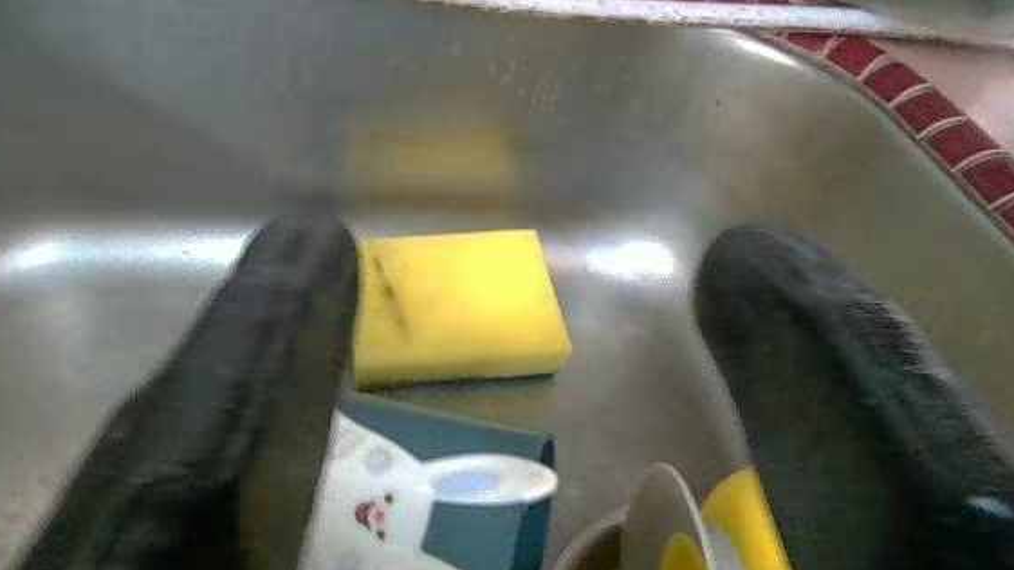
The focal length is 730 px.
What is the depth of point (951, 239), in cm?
24.5
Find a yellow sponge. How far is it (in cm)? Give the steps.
Position in the image: (457, 302)
Edge pixels: (456, 232), (464, 382)
Apparent size = √((464 - 456)² + (382 - 232)²) = 150 px
True size ≈ 6.9 cm
Depth = focal length · true size / apparent size = 730 · 6.9 / 150 = 33.6 cm
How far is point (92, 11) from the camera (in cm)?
25.9
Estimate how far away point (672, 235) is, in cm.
36.0
